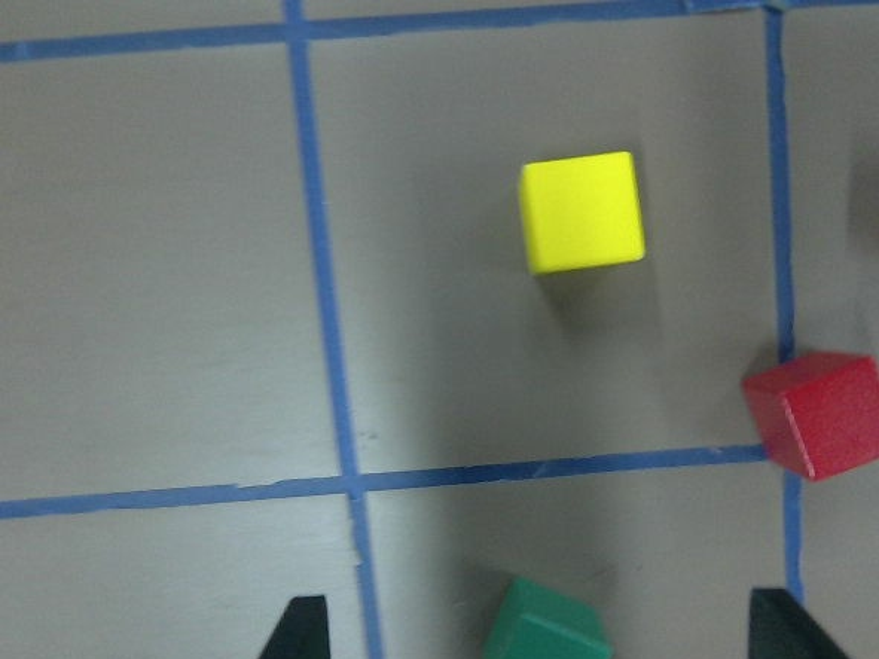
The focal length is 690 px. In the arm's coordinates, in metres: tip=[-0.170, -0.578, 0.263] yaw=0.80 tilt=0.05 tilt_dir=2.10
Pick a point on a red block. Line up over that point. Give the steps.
Red block: at (821, 409)
Spot straight below the gripper: (498, 426)
Gap right in the image ≈ 0.170 m
Gap up in the image ≈ 0.013 m
Image right, in the arm's axes = (cos(yaw), sin(yaw)) = (cos(0.80), sin(0.80)) = (0.697, 0.717)
Image up, in the arm's axes = (-sin(yaw), cos(yaw)) = (-0.717, 0.697)
Move = gap right × image right + gap up × image up = 0.170 × (0.697, 0.717) + 0.013 × (-0.717, 0.697) = (0.109, 0.131) m
Target = tip + move = (-0.170, -0.578) + (0.109, 0.131) = (-0.061, -0.447) m
Distance to move = √(0.109² + 0.131²) = 0.170 m
Already lined up (within 0.02 m)? 0.170 ≥ 0.02, so no
